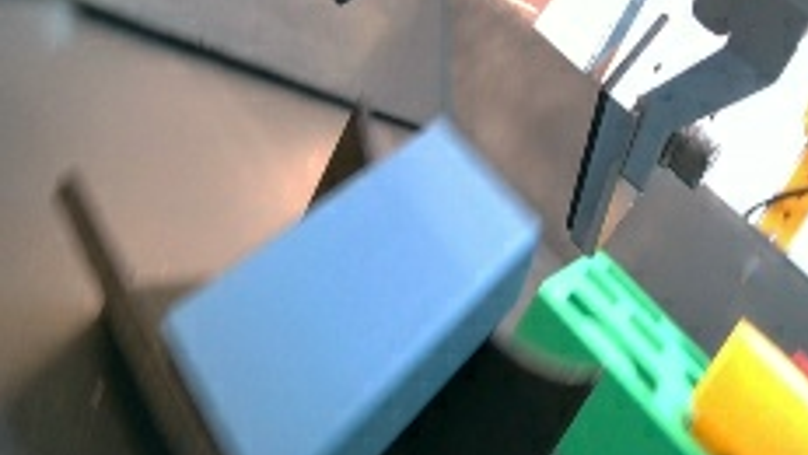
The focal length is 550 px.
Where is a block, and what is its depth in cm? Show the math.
Pixel: (320, 348)
Endpoints: (217, 444), (489, 172)
Apparent size = √((489 - 217)² + (444 - 172)²) = 385 px
Actual size ≈ 10.1 cm
Depth = focal length × actual size / apparent size = 550 × 10.1 / 385 = 14.4 cm
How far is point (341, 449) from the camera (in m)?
0.130
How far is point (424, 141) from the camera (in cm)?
18.5
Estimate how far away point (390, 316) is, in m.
0.146
